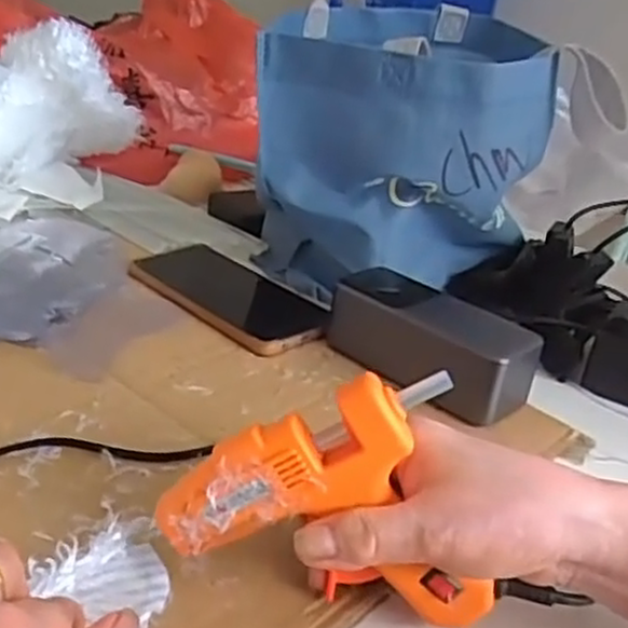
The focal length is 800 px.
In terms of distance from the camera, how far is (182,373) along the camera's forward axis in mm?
505

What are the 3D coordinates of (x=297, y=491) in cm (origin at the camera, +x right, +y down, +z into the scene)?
(-0.8, 7.2, 32.7)

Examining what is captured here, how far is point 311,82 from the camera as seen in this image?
1.829 ft

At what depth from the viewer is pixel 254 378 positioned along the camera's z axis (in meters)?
0.512

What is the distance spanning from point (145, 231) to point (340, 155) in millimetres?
219

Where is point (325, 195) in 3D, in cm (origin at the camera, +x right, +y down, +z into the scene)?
(0.7, -8.9, 60.2)

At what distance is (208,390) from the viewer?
49.2 cm

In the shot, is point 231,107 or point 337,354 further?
point 231,107

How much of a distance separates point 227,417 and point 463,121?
9.84 inches

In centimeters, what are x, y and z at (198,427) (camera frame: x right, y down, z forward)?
(-6.8, 6.5, 45.8)

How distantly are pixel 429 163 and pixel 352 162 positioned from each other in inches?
2.28

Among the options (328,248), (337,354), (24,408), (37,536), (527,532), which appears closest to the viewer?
(527,532)

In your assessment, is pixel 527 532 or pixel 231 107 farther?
pixel 231 107

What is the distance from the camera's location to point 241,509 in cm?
33.1

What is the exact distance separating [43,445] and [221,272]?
0.266 m

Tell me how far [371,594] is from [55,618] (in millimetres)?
149

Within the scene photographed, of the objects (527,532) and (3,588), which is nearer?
(3,588)

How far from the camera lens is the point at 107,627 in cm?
27.3

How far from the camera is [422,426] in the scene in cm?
34.4

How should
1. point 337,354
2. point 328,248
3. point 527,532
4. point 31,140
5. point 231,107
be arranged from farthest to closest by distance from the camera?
point 231,107
point 31,140
point 328,248
point 337,354
point 527,532

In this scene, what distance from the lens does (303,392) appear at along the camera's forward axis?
1.664 feet

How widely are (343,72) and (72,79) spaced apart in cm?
35.1

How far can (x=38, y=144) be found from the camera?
76.2cm
